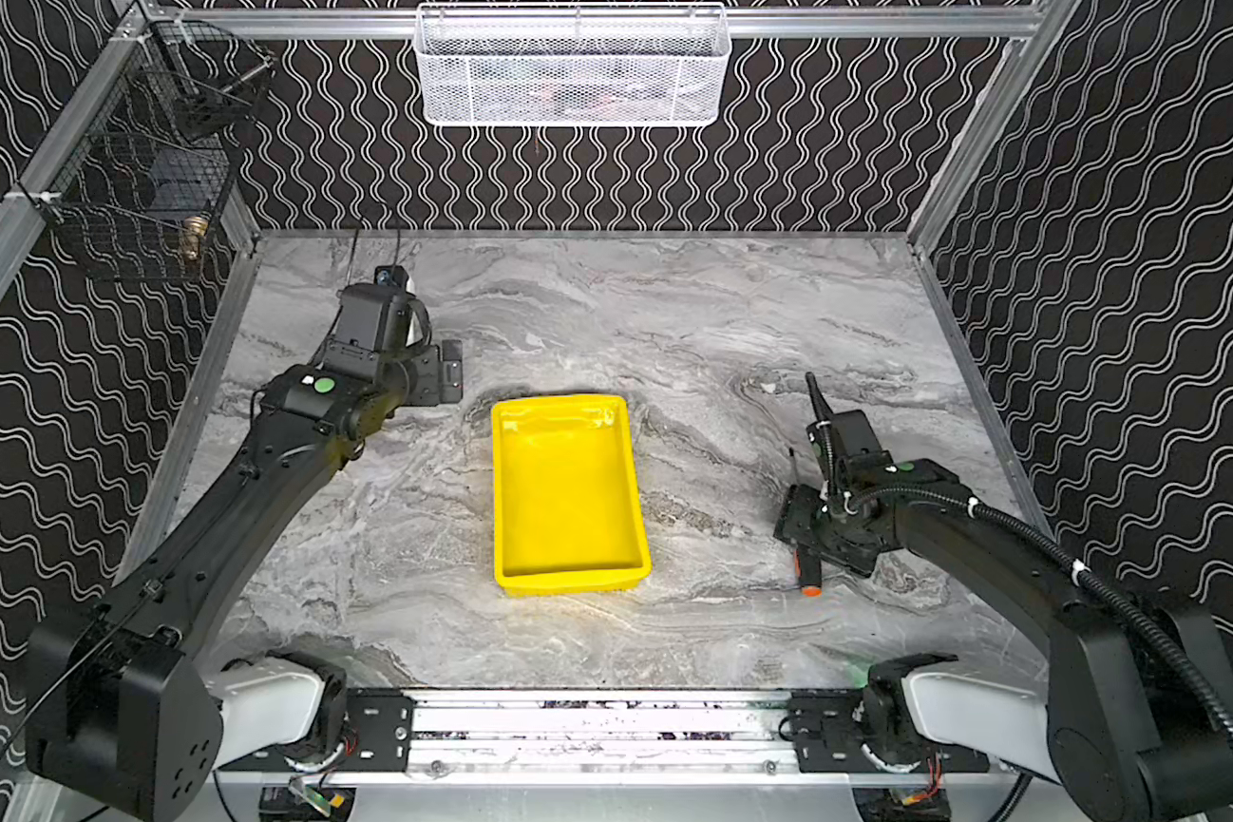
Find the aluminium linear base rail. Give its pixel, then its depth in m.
(455, 737), 0.768 m
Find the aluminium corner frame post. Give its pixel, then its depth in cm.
(987, 129), 106.7 cm
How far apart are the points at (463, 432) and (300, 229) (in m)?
0.53
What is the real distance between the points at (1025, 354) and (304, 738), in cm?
100.8
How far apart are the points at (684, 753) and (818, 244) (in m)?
0.82
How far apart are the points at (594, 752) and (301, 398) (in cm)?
50.3
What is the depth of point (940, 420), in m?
1.00
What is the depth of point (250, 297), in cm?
115.2
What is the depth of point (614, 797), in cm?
72.4
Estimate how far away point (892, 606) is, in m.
0.85
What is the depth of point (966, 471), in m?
0.96
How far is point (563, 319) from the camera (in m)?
1.11
